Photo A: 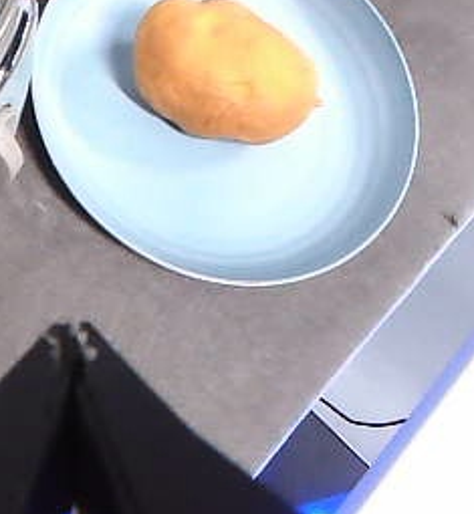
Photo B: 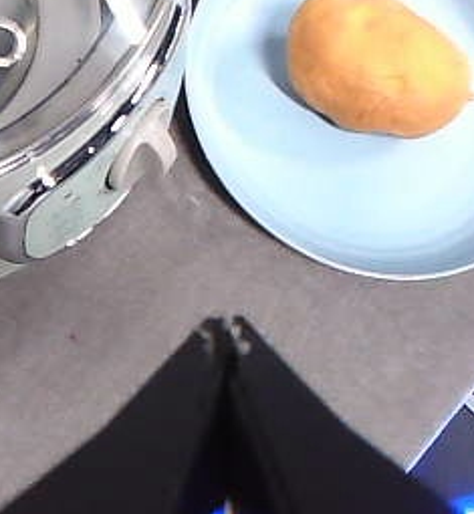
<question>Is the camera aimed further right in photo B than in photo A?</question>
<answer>no</answer>
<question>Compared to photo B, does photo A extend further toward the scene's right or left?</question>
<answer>right</answer>
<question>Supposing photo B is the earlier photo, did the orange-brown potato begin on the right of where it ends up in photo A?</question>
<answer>yes</answer>
